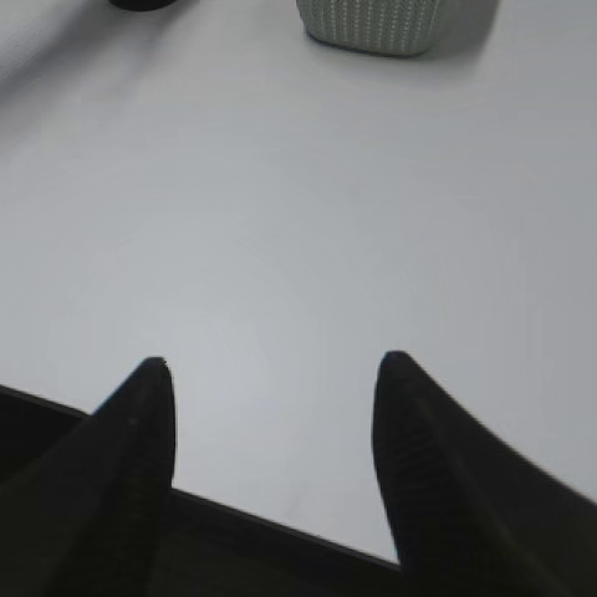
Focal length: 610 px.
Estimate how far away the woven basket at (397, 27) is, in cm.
50.8
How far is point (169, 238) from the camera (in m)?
0.42
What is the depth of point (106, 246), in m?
0.42
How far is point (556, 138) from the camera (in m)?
0.46
